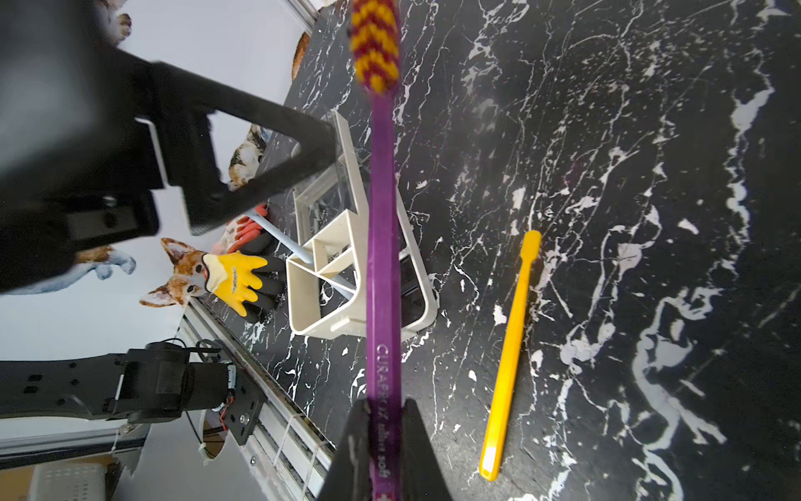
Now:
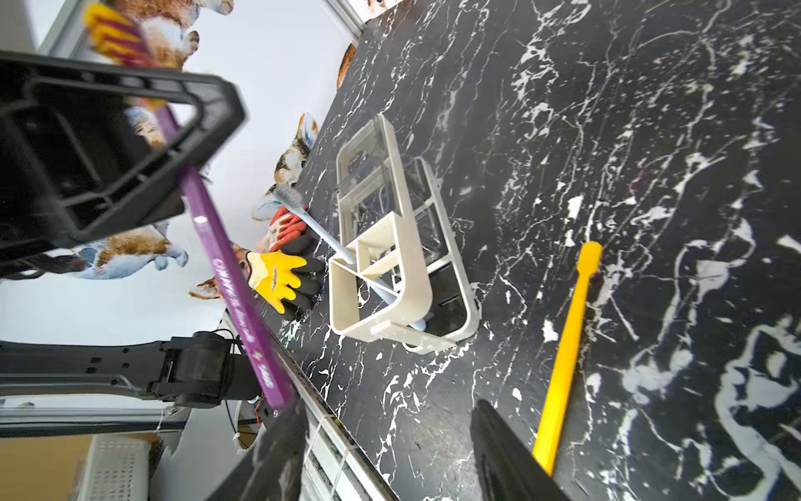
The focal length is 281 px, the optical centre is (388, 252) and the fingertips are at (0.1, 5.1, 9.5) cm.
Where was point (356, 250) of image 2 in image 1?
[313, 249]
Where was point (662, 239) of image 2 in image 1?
[590, 226]
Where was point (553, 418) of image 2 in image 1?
[503, 394]
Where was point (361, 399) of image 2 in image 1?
[329, 395]
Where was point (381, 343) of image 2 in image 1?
[345, 339]
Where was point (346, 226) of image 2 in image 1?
[304, 224]
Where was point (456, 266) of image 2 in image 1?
[414, 259]
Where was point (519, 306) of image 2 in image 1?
[472, 293]
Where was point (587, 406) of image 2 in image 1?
[532, 380]
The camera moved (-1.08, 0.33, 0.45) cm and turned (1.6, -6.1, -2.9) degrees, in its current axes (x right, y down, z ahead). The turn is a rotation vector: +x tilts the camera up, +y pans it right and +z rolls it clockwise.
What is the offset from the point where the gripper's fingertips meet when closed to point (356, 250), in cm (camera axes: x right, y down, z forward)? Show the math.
Match in image 1: (313, 249)
Lens distortion: small
Without the rotation = (313, 249) rotated by (-1.6, 6.1, 2.9) degrees = (344, 254)
Disparity in x = 344 - 356 = -12 px
Pixels from centre = 344 - 388 = -44 px
Depth = (focal length · move right - pixels from centre · move ahead) / disparity = (281 · (-1.08) - (-44) · 0.45) / (-12) = (-303.48 - (-19.8)) / (-12) = -283.68 / (-12) = 23.6 cm
Right of the camera = (x - centre x) · depth / focal length = (356 - 388) · 23.6 / 281 = -2.7 cm
Down from the camera = (y - centre y) · depth / focal length = (250 - 252) · 23.6 / 281 = -0.2 cm
Offset = (right, down, depth) - fingertips = (-2.7, -0.2, 23.6) - (0.1, 5.1, 9.5) = (-2.8, -5.3, 14.1) cm
Would closing now pinch that exact spot? no
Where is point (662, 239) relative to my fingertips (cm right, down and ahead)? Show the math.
Match in image 1: (590, 226)
Lens distortion: small
Without the rotation = (590, 226) rotated by (-1.6, 6.1, 2.9) degrees = (640, 244)
Disparity in x = 640 - 662 = -22 px
Pixels from centre = 640 - 388 = 252 px
Depth = (focal length · move right - pixels from centre · move ahead) / disparity = (281 · (-1.08) - 252 · 0.45) / (-22) = (-303.48 - 113.4) / (-22) = -416.88 / (-22) = 18.9 cm
Right of the camera ≈ 18.6 cm
Down from the camera ≈ -0.8 cm
Offset = (right, down, depth) - fingertips = (18.6, -0.8, 18.9) - (0.1, 5.1, 9.5) = (18.5, -5.9, 9.4) cm
Would closing now pinch that exact spot? no
